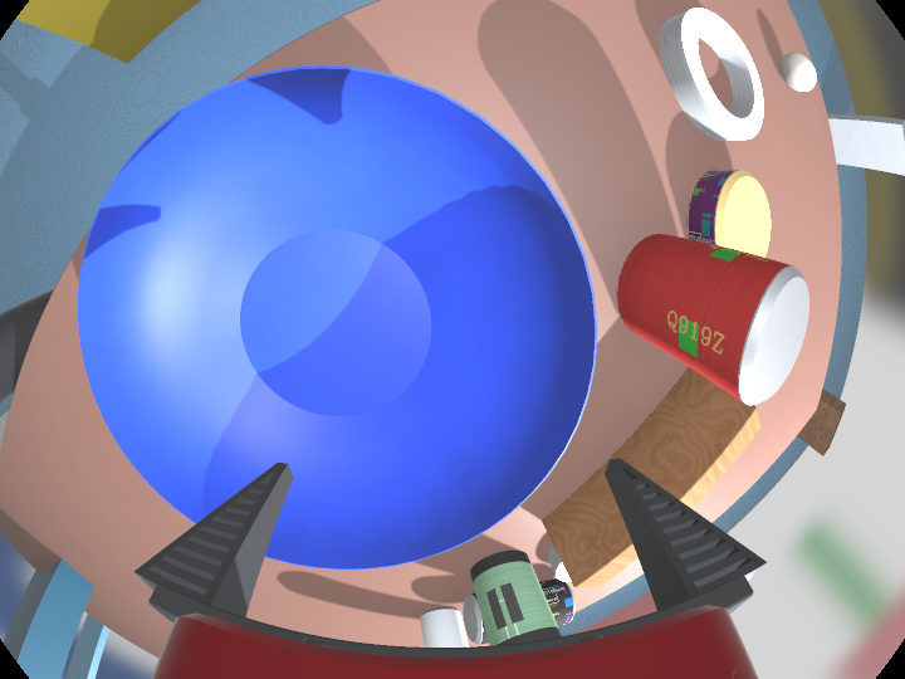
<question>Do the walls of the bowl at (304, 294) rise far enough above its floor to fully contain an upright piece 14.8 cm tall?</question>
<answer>No</answer>
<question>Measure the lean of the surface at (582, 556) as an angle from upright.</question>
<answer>Approximately 0 deg</answer>
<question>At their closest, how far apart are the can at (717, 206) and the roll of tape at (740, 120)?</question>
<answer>Approximately 2.6 cm</answer>
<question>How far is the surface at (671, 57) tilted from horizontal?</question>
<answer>Approximately 90 deg</answer>
